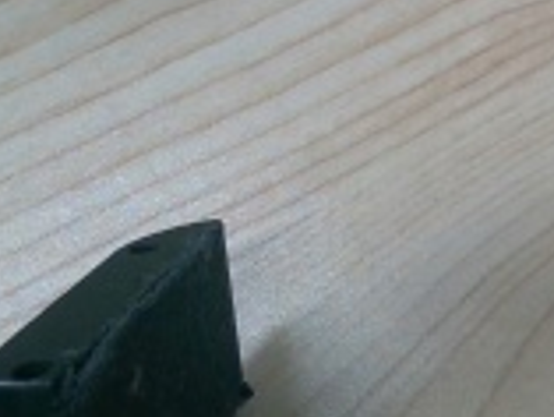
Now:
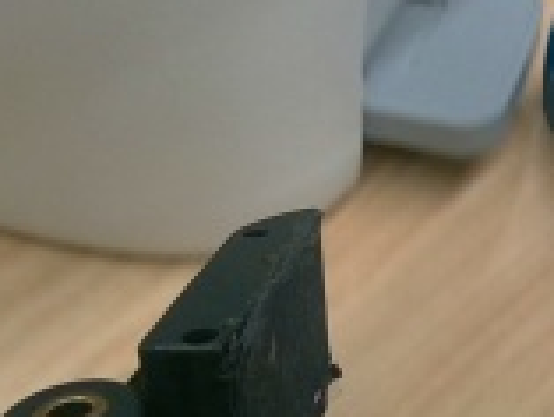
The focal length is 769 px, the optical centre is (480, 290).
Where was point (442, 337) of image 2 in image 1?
out of view
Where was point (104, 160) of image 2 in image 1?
out of view
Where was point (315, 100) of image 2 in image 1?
out of view
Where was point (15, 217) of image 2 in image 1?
out of view
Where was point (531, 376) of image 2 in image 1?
out of view
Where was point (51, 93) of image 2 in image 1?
out of view
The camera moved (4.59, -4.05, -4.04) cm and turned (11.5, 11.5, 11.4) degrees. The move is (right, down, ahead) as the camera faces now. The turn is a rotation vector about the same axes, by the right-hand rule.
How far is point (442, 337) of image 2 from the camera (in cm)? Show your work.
Same point in image 1: out of view, so can't triangulate
Depth by eye ≈ 18.8 cm
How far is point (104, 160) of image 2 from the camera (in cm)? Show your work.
Same point in image 1: out of view, so can't triangulate
Depth by eye ≈ 16.6 cm
